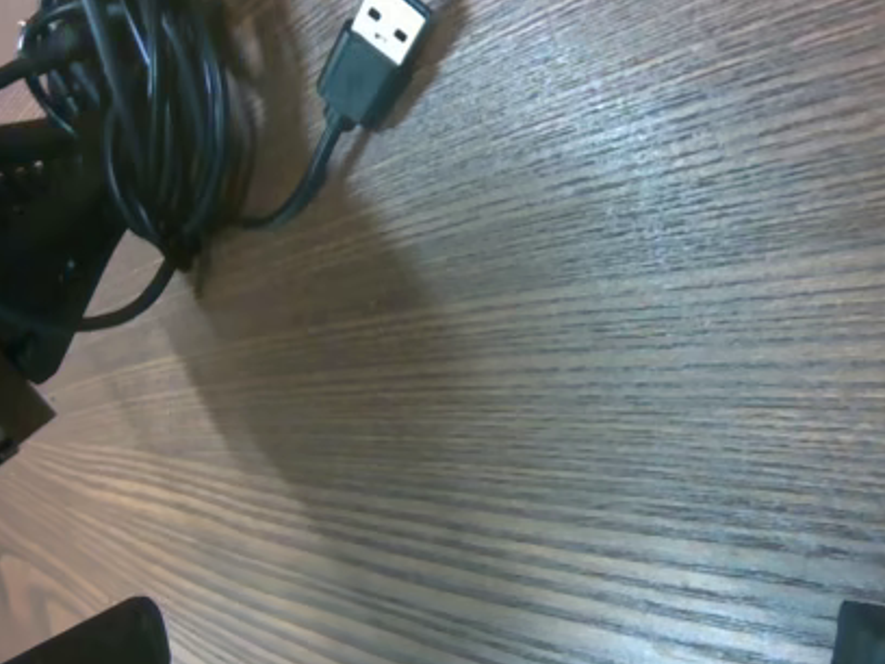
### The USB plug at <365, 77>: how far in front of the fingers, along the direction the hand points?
Approximately 0.09 m.

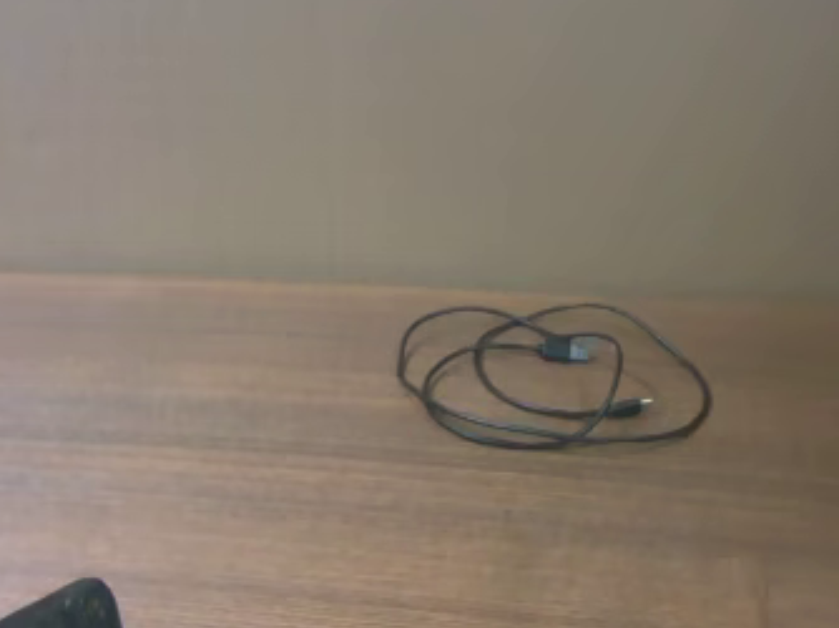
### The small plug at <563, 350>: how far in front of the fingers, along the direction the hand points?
Approximately 0.42 m.

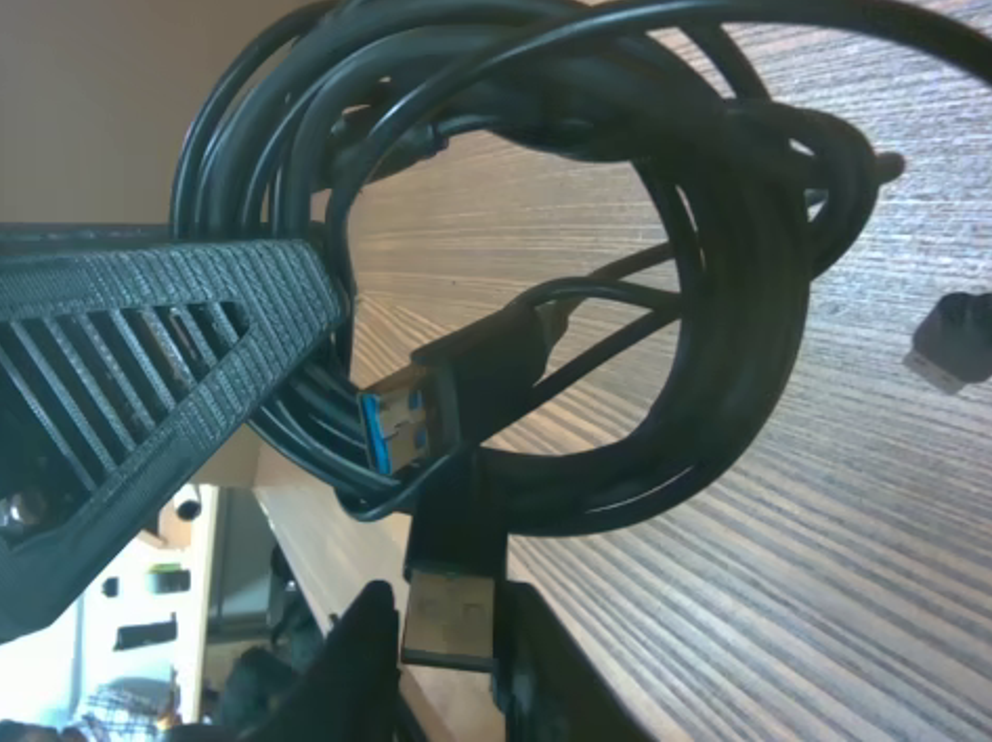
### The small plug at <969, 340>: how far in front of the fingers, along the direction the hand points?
Approximately 0.07 m.

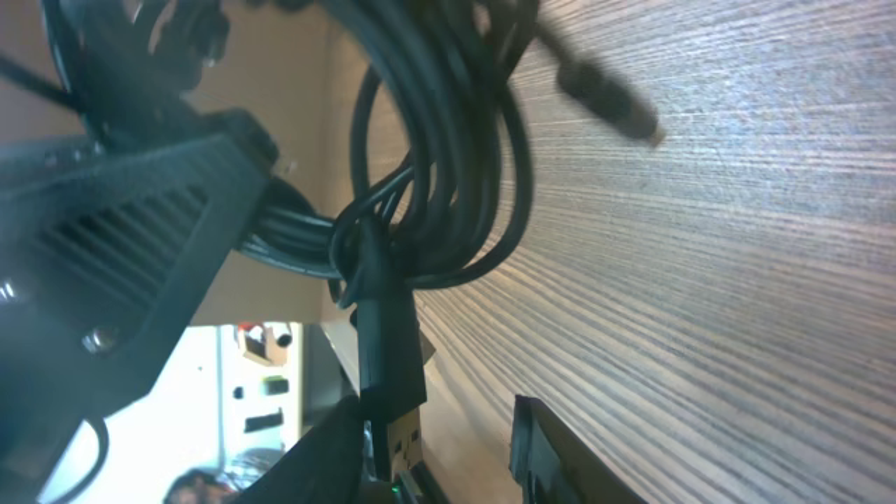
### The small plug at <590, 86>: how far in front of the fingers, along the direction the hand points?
Approximately 0.17 m.

